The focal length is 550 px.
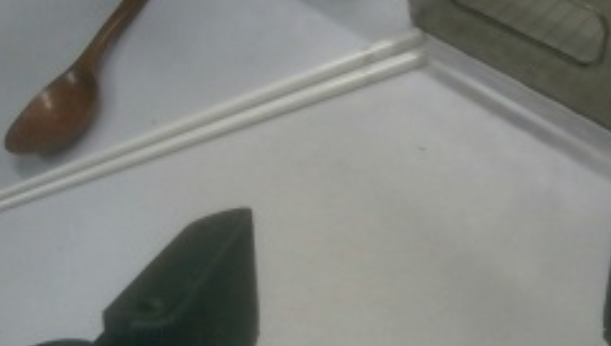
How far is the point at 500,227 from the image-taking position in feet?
0.752

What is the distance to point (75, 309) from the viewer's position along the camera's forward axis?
0.261 m

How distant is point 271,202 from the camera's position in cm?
26.8

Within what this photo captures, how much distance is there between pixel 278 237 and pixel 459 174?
88mm

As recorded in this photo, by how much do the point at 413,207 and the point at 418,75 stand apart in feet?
0.270

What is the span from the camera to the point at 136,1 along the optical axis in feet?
1.248

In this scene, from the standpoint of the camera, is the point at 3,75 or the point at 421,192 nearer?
the point at 421,192

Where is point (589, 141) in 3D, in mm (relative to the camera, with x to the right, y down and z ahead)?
(132, -15, 242)

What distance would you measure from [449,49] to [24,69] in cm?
26.2

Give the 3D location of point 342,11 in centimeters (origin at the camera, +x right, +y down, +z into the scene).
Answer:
(2.3, -9.6, 33.5)

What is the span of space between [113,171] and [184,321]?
249mm

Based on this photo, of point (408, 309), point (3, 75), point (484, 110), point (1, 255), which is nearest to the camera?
point (408, 309)

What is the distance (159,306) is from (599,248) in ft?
0.653

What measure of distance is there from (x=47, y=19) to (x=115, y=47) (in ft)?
0.225

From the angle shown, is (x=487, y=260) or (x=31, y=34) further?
(x=31, y=34)

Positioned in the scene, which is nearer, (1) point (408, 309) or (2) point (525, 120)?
(1) point (408, 309)

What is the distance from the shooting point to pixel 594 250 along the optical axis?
213mm

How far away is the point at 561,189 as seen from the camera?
23.2 cm

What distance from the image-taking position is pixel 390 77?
0.972ft

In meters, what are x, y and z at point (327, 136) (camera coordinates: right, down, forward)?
(0.012, -0.018, 0.283)

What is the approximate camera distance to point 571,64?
0.232 metres

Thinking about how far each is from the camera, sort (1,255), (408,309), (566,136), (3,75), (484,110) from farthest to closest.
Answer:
(3,75) > (1,255) > (484,110) > (566,136) > (408,309)

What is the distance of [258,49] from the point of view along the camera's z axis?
333 mm
